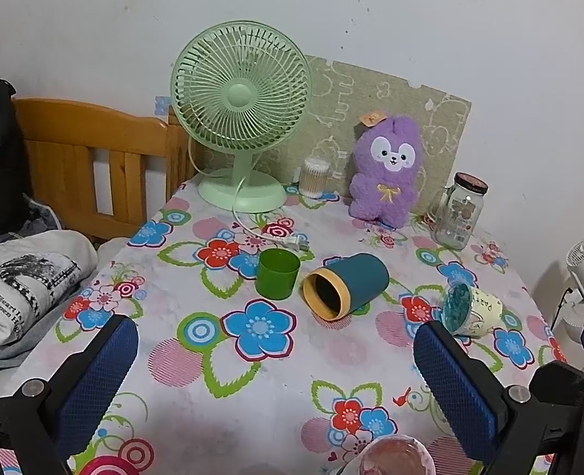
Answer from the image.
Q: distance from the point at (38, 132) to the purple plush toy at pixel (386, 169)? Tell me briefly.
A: About 34.8 inches, straight-line.
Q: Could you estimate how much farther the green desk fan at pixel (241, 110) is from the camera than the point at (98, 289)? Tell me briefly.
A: It's 4.0 inches farther away.
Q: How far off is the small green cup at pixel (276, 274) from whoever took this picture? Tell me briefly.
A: Roughly 15.6 inches from the viewpoint.
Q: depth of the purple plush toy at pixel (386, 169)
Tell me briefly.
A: The depth is 24.1 inches.
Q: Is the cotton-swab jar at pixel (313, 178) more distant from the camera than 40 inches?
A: no
